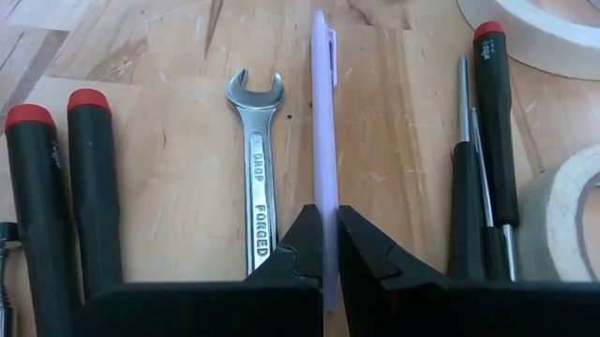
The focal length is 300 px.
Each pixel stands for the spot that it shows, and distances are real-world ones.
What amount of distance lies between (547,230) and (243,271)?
10.3cm

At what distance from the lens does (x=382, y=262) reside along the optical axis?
0.218ft

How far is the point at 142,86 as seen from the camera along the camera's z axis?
13.8 cm

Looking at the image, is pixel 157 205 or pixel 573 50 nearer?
pixel 157 205

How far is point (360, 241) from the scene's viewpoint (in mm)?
77

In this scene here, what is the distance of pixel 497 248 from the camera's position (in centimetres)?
10.7

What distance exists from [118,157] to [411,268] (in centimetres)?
11.6

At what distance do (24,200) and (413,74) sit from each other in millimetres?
168

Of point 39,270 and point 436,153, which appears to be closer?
point 39,270

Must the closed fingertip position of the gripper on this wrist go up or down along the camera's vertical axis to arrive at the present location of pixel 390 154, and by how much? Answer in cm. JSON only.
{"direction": "up", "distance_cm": 2.6}

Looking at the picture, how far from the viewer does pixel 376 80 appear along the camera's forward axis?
0.490ft

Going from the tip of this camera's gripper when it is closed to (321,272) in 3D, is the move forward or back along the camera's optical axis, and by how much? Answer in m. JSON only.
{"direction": "back", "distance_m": 0.046}

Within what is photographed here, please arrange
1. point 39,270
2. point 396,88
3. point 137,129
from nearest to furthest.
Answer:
point 39,270
point 137,129
point 396,88

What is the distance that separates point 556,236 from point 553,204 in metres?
0.012

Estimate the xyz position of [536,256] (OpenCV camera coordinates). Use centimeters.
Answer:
(7.9, 2.9, 10.1)

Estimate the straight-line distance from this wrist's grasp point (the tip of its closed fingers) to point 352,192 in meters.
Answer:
0.019

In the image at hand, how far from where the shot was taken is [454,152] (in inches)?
5.14

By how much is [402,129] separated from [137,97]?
4.73 inches

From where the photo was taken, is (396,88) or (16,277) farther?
(396,88)

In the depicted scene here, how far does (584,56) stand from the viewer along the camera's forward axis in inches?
5.89

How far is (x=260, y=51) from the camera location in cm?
15.3

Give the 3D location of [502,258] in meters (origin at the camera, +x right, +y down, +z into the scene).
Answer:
(0.070, 0.031, 0.105)

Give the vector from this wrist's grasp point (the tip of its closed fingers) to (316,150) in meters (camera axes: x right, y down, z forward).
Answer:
(-0.005, -0.027, 0.011)

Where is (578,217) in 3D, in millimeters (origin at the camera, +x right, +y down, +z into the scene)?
(95, 16, 103)

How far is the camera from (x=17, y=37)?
0.481 ft

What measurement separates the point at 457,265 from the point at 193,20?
16.8 cm

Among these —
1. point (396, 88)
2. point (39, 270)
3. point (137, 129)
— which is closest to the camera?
point (39, 270)
